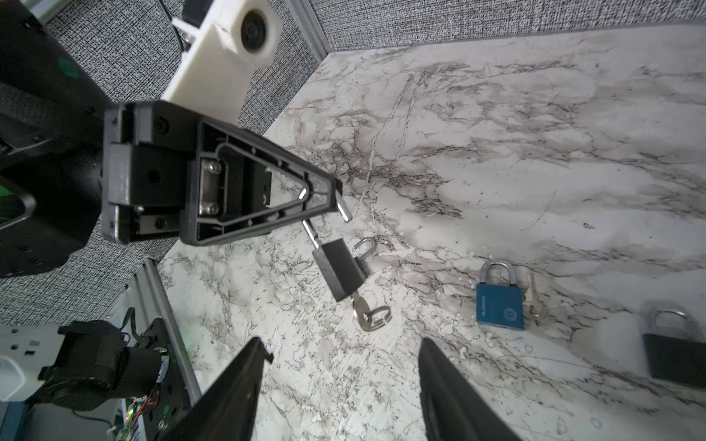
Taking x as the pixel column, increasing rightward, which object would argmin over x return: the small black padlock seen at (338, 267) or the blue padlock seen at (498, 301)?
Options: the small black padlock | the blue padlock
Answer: the small black padlock
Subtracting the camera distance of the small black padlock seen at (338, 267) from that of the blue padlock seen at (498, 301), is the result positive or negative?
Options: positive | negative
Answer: positive
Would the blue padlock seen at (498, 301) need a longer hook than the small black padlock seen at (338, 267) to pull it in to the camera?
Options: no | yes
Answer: yes
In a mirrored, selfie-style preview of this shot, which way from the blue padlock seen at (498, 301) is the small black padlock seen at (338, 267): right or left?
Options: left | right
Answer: right
